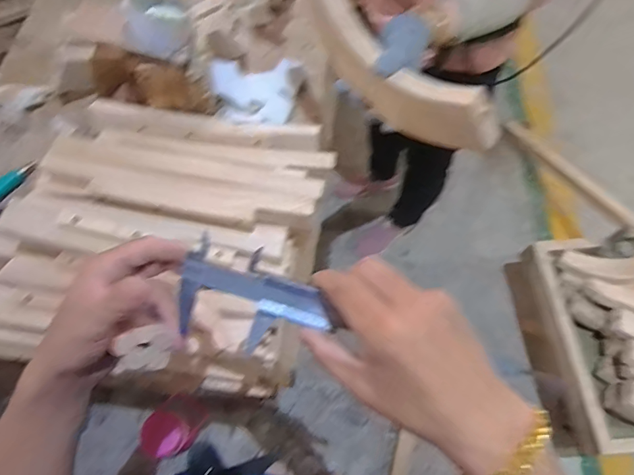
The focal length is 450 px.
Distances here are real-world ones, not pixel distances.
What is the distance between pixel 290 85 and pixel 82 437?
1213 mm

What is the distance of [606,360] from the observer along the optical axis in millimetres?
1174

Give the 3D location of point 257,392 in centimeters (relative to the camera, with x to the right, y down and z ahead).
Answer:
(-8.1, 20.9, 60.1)

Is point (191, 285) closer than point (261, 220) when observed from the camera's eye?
Yes

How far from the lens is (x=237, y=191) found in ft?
1.951

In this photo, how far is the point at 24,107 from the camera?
770mm

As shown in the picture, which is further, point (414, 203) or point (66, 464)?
point (414, 203)

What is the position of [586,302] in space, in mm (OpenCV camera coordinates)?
(696, 169, 1192)

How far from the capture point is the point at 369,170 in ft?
5.097

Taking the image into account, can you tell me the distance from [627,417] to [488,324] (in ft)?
1.535

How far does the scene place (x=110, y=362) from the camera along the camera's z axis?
12.56 inches

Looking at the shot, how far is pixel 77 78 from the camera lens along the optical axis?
75.4 cm

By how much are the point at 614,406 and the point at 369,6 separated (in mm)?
1069

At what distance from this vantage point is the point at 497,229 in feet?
5.244

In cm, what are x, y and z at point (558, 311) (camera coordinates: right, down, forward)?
(63.8, 19.6, 121.8)

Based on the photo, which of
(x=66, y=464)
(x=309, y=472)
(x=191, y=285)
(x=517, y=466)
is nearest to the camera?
(x=517, y=466)

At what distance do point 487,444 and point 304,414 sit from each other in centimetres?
118.7

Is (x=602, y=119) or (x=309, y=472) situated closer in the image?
(x=309, y=472)

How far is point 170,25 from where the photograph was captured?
2.084 feet

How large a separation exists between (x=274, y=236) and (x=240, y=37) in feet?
1.231

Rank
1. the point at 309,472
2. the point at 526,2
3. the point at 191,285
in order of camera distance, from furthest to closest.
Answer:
the point at 309,472
the point at 526,2
the point at 191,285

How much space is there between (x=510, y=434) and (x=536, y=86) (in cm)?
178.0

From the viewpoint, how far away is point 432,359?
0.235 m
